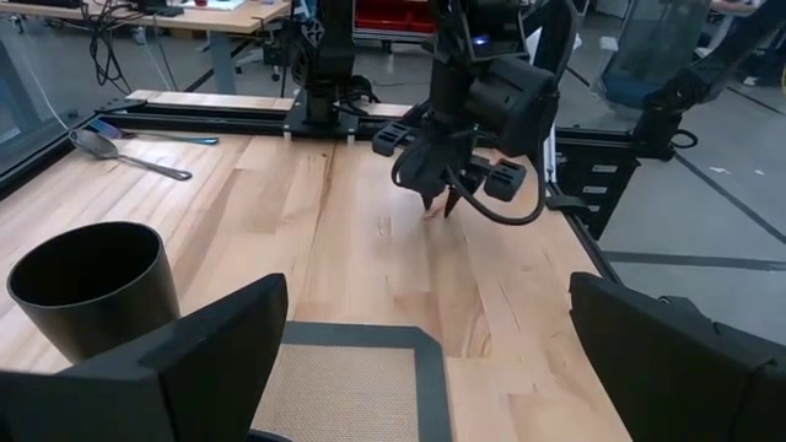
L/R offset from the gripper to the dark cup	9 inches left
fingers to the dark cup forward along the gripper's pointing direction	6 inches
